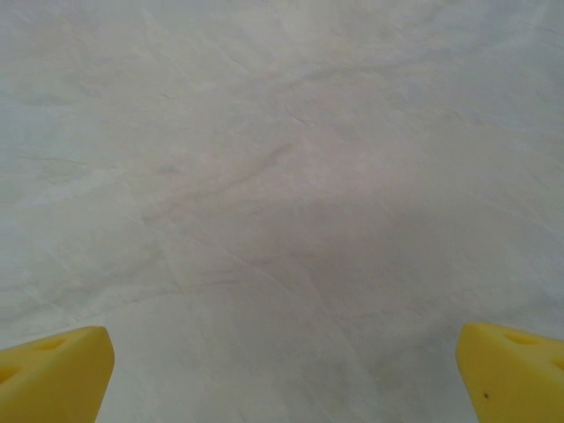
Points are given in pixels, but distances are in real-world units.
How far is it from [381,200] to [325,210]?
0.030 metres

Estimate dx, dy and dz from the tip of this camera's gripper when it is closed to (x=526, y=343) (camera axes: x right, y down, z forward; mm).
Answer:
(54, -6, -16)

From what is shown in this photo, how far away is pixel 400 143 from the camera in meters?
0.201

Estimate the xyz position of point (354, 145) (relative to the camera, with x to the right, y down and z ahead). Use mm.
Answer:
(45, -39, 203)

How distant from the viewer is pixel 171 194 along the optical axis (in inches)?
7.85

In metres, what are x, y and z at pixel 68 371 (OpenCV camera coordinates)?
(-0.047, 0.035, 0.076)

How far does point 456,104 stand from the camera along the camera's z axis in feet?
0.689

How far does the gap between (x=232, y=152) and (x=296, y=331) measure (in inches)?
4.30

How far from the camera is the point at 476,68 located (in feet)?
0.727

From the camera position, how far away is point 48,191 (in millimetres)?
208

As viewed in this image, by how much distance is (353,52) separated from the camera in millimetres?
237

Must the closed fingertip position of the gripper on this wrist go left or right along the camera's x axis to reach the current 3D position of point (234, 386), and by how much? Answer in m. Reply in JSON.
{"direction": "left", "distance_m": 0.020}

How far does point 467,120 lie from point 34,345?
0.227 metres

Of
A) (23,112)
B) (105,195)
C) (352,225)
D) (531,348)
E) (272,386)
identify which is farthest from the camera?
(23,112)

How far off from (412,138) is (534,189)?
0.068 meters

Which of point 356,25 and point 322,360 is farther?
point 356,25

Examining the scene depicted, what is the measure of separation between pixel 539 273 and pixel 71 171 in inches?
10.34

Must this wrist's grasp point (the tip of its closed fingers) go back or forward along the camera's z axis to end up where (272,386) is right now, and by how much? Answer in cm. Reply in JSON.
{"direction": "forward", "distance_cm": 5.8}

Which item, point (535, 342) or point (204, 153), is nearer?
point (535, 342)

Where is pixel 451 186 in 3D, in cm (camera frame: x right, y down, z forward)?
(9.4, -1.4, 18.6)

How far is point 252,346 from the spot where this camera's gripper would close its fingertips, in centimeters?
7.2

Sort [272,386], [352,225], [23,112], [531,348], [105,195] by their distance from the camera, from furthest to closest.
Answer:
[23,112], [105,195], [352,225], [272,386], [531,348]

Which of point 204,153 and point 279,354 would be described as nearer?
point 279,354

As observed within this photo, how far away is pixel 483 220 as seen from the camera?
176 mm

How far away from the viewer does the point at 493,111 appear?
206 millimetres

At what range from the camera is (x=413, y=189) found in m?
0.187
